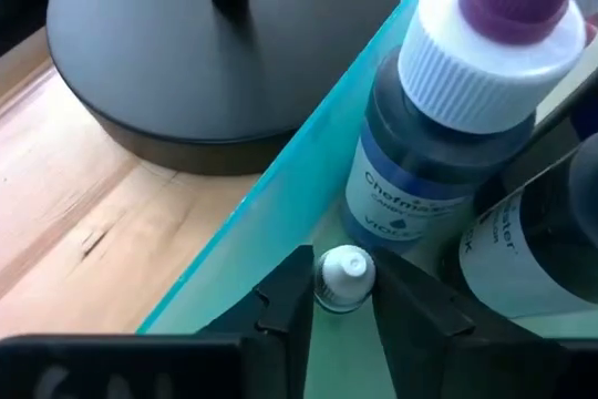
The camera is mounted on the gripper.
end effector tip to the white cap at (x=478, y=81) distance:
67mm
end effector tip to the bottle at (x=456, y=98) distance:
62mm
